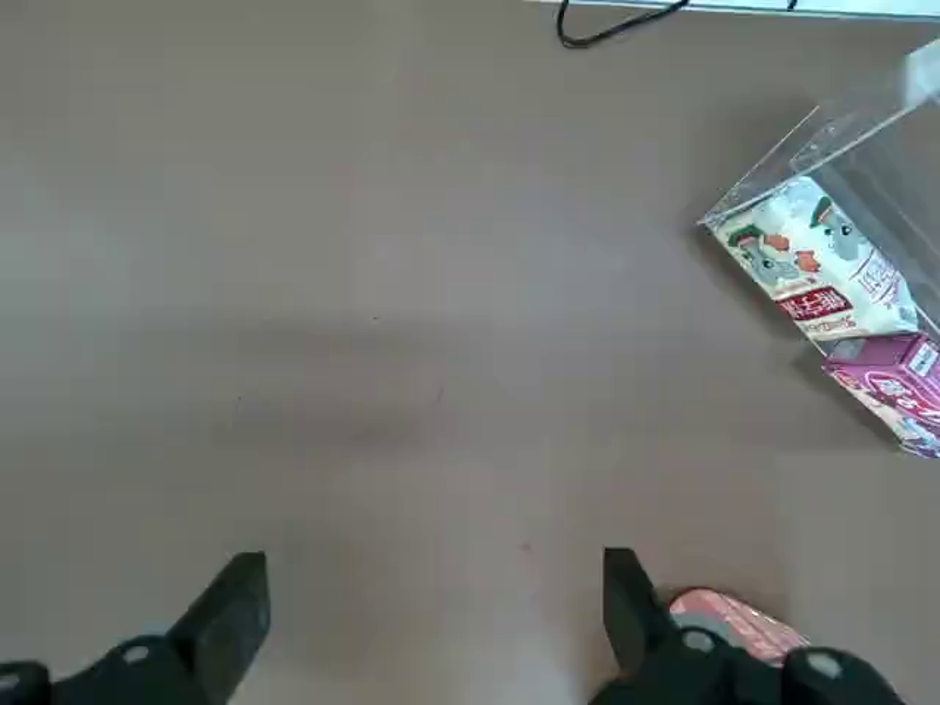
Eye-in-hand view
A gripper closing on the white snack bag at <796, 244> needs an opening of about 9 cm.
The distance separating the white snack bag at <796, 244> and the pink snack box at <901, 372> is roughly 13 cm.
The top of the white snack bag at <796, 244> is 12 cm above the tabletop.
